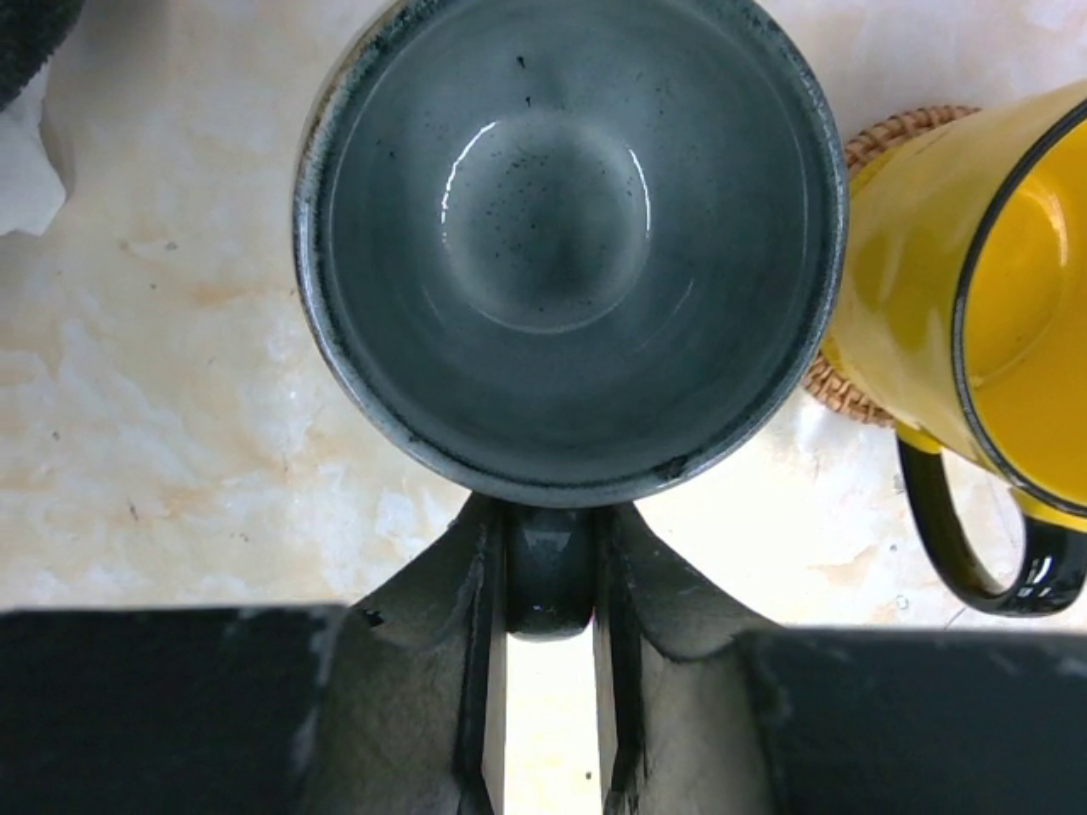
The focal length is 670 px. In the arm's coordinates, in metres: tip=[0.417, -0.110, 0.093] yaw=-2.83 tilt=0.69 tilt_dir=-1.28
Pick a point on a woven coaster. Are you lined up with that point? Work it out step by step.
Woven coaster: pixel (824, 382)
Spot straight below the gripper: (556, 494)
Offset right in the picture ≈ 0.086 m
Offset up in the picture ≈ 0.015 m
Picture right, in the arm's axes = (cos(yaw), sin(yaw)) = (cos(-2.83), sin(-2.83)) = (-0.952, -0.307)
Picture up, in the arm's axes = (-sin(yaw), cos(yaw)) = (0.307, -0.952)
Move = offset right × picture right + offset up × picture up = 0.086 × (-0.952, -0.307) + 0.015 × (0.307, -0.952) = (-0.077, -0.041) m
Target = tip + move = (0.417, -0.110) + (-0.077, -0.041) = (0.340, -0.151) m
Length of the move = √((-0.077)² + (-0.041)²) = 0.087 m
Lined up (within 0.02 m)? 0.087 ≥ 0.02, so no
